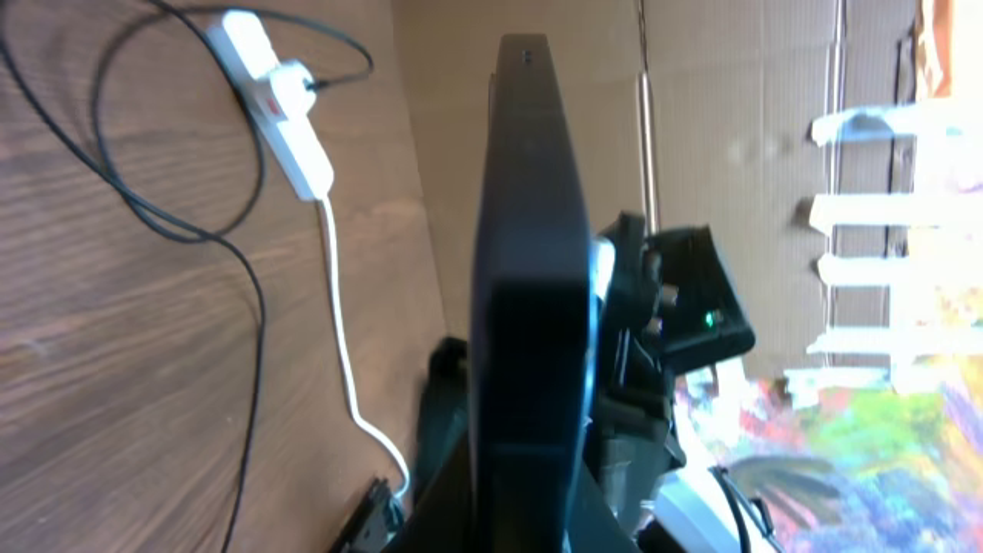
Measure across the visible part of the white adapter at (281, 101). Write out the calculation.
True size ≈ 6.5 cm
Edge pixels: (253, 118), (308, 87)
Size in pixels = √((308 − 253)² + (118 − 87)²) = 63 px
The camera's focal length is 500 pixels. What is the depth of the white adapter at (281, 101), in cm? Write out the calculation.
Distance from the camera = focal length × true size ÷ size in pixels = 500 × 6.5 ÷ 63 = 51.6 cm
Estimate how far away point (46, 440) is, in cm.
31.2
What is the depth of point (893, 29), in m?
0.78
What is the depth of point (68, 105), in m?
0.34
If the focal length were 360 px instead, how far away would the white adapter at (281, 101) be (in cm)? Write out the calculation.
Distance from the camera = focal length × true size ÷ size in pixels = 360 × 6.5 ÷ 63 = 37.1 cm
